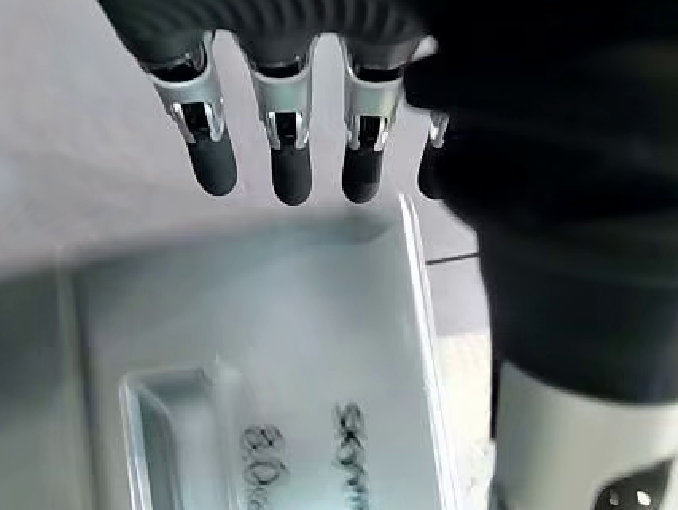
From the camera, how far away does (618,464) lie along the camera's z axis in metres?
0.071

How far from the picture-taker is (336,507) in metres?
0.194

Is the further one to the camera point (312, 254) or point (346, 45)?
point (312, 254)

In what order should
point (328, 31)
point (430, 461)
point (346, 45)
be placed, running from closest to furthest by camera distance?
point (328, 31) < point (346, 45) < point (430, 461)

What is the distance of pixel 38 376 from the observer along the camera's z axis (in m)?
0.223

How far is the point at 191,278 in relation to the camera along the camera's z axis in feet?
0.704

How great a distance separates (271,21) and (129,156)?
2.514ft

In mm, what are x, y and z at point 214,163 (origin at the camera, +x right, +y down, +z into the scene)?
(-43, -31, 176)

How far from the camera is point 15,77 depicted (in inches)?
31.70

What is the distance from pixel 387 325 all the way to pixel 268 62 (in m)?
0.110

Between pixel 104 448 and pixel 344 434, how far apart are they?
0.106 meters

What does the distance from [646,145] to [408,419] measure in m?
0.163

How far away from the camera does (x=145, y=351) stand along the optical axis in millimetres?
214

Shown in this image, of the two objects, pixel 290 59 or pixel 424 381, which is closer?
pixel 290 59

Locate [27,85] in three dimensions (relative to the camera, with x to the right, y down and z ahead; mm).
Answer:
(-475, -256, 802)

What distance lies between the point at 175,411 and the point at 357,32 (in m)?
0.178

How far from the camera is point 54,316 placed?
22.4 cm

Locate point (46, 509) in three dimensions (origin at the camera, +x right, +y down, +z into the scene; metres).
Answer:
(-0.131, 0.114, 0.217)

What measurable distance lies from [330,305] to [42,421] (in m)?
0.140

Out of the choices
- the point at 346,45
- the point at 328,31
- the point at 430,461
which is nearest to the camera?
the point at 328,31

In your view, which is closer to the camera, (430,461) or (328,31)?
(328,31)

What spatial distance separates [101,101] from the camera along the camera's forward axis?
78.4 centimetres

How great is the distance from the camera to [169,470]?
8.13 inches
